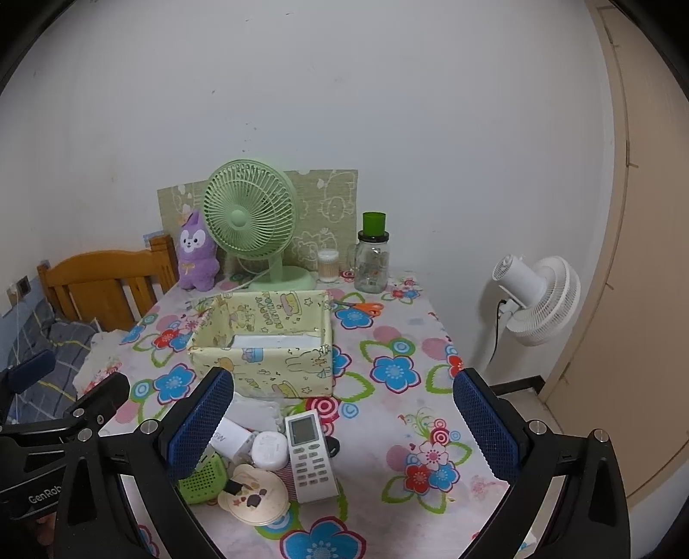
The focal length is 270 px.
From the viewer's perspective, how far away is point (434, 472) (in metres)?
0.251

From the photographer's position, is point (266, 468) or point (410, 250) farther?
point (410, 250)

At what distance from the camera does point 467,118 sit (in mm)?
563

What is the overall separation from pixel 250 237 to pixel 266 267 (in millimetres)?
272

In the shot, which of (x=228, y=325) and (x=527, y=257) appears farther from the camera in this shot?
(x=527, y=257)

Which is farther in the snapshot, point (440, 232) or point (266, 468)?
point (440, 232)

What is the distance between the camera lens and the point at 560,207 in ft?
2.234

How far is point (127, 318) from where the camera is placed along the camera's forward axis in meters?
0.784

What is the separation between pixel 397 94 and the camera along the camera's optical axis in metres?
0.537

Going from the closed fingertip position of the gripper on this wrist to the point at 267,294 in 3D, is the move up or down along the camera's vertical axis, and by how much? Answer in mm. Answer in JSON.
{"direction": "up", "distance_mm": 36}

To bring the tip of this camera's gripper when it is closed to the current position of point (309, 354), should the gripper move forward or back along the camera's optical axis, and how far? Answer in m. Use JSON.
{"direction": "forward", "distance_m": 0.187}

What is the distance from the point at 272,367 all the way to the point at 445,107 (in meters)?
0.745

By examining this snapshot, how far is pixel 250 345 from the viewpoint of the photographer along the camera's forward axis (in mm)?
458

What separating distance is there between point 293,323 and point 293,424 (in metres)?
0.199

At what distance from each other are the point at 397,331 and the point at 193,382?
38.5cm

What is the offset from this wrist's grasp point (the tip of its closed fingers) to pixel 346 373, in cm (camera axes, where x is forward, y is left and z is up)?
(28.2, -0.4, -8.9)

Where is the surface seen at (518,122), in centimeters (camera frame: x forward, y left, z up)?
(55.3, -54.3, 53.1)

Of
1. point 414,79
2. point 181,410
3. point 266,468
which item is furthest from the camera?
point 414,79

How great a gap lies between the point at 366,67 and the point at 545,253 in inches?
34.01

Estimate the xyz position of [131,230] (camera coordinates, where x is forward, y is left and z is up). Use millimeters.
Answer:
(659, 702, 213)

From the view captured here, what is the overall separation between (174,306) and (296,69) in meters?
0.692

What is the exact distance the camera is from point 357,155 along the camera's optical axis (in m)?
0.620

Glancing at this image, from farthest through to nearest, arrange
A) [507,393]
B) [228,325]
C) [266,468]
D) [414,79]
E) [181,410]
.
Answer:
[507,393]
[414,79]
[228,325]
[266,468]
[181,410]

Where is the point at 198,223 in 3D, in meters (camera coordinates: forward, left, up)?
(0.632, 0.395, 0.195)

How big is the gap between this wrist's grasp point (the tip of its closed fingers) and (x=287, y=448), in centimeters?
21.8

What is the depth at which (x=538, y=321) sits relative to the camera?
0.582 m

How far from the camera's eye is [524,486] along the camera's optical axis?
1.64 inches
